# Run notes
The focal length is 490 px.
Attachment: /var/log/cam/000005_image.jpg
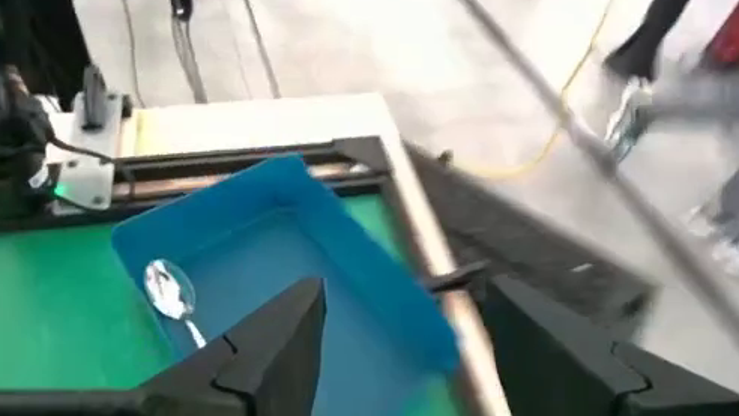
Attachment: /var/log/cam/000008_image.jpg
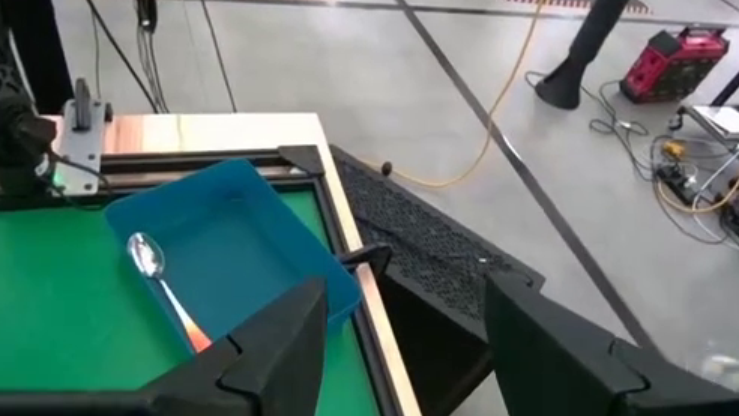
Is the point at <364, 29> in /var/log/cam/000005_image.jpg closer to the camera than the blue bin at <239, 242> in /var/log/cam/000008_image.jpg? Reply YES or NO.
NO
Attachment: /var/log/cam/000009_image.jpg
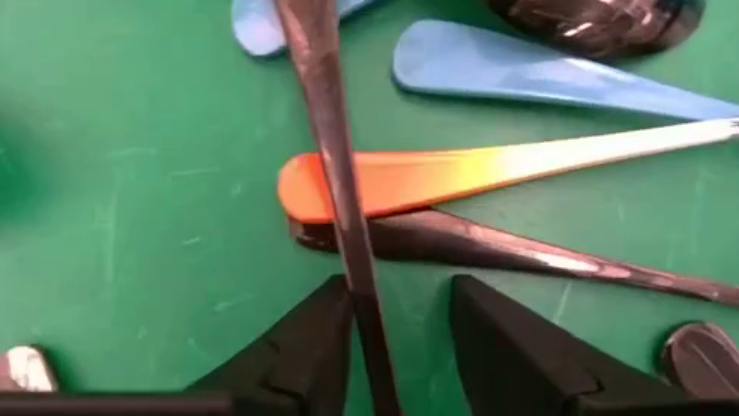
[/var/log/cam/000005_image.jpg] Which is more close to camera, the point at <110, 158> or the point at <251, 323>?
The point at <251, 323>
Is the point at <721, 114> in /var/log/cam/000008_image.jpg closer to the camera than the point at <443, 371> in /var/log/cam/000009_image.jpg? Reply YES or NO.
NO
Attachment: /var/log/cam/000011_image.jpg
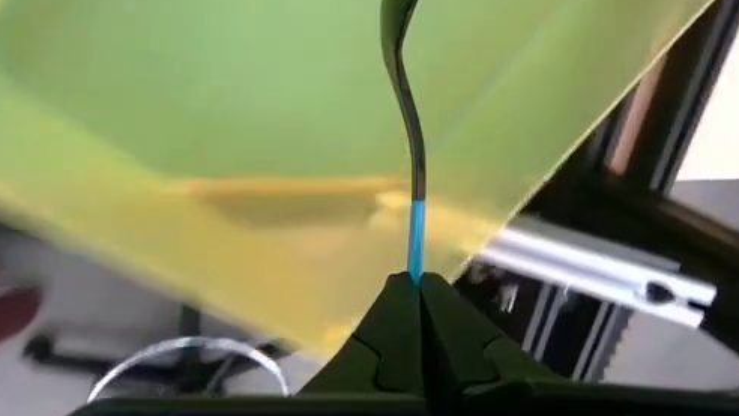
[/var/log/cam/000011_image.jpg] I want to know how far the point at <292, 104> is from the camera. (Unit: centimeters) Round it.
22 cm
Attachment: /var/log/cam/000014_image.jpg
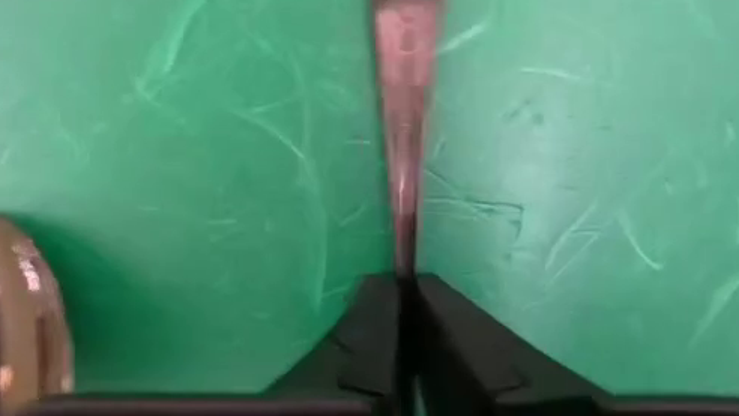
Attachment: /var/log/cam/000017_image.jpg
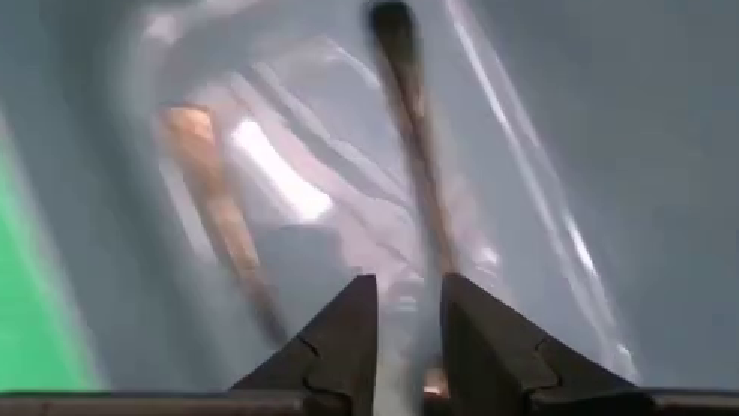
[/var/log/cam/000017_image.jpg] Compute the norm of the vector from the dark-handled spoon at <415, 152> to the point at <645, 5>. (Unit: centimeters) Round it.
9 cm
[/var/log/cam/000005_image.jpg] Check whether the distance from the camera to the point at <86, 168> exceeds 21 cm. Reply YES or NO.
YES
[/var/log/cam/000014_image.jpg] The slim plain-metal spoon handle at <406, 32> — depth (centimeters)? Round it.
8 cm
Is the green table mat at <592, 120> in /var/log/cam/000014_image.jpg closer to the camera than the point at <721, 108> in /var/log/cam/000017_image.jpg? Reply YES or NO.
YES
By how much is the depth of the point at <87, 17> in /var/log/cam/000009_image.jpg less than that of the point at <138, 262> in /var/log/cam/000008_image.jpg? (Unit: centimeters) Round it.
45 cm
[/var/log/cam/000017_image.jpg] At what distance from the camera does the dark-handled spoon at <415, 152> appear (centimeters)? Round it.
21 cm
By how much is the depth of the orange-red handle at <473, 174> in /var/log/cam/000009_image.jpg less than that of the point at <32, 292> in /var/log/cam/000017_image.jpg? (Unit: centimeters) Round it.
9 cm
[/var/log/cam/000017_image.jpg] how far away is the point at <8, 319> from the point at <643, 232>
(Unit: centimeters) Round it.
24 cm
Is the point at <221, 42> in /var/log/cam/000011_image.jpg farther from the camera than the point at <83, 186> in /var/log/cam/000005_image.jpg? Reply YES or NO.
NO
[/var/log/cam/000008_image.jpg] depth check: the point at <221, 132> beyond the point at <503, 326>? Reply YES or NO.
YES
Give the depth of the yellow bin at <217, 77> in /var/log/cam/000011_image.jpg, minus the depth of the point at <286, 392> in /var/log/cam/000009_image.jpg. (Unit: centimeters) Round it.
15 cm
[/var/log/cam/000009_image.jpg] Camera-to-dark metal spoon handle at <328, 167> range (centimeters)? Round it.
9 cm
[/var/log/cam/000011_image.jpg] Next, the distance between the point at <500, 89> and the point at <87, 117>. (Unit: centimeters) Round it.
20 cm
